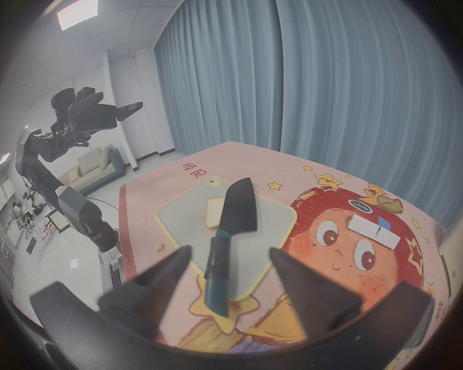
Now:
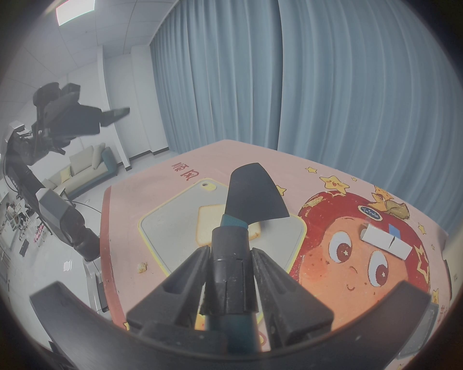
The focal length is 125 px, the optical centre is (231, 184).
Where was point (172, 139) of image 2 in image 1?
[178, 140]
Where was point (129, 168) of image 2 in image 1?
[137, 169]
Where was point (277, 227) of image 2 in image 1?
[271, 214]
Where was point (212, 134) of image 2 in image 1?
[218, 135]
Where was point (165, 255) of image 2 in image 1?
[179, 237]
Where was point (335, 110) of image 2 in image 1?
[334, 112]
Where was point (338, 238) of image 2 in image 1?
[326, 226]
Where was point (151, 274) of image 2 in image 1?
[167, 253]
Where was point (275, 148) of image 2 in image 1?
[278, 149]
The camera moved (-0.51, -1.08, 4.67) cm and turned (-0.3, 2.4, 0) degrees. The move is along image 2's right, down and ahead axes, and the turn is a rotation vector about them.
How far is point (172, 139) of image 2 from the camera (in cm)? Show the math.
In image 1: (178, 140)
Lens distortion: too large to triangulate
Depth by eye ~ 258.5 cm
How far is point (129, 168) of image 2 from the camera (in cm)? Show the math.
In image 1: (137, 169)
Lens distortion: too large to triangulate
Depth by eye ~ 243.8 cm
